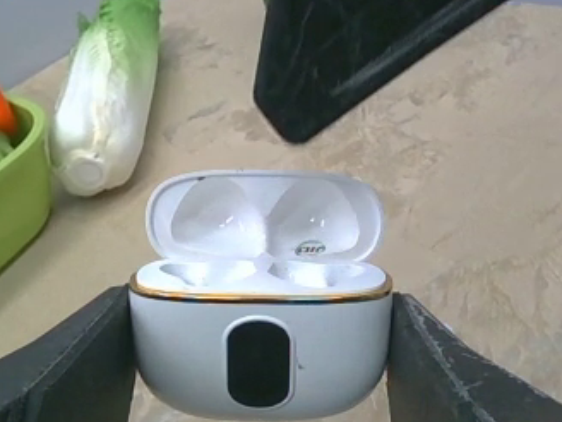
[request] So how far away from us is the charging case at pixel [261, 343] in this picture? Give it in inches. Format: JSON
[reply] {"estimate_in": 5.0}
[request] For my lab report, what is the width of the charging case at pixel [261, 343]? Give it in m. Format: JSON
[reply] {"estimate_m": 0.051}
